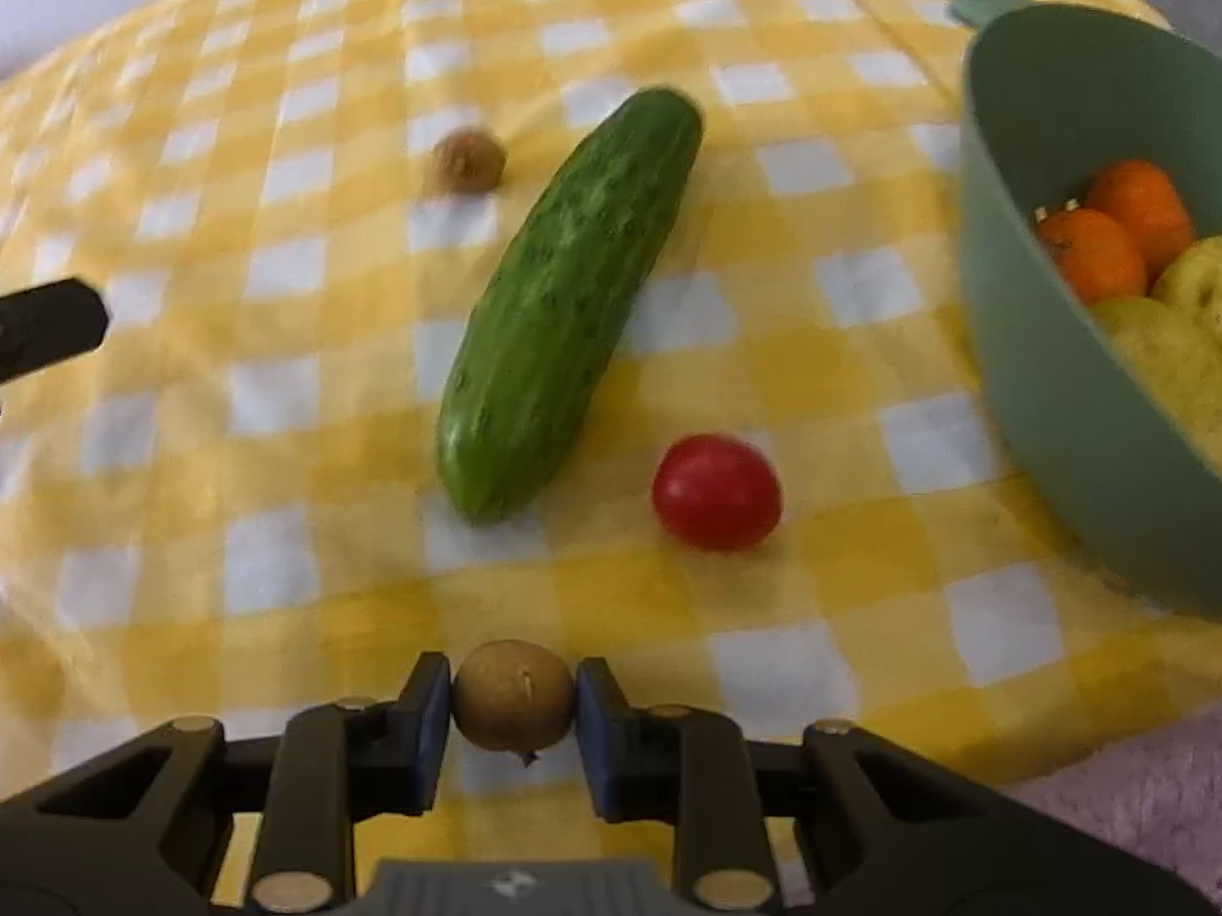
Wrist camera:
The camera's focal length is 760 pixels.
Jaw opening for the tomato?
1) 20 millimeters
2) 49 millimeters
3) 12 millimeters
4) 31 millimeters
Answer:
4) 31 millimeters
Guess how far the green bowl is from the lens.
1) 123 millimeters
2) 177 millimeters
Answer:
1) 123 millimeters
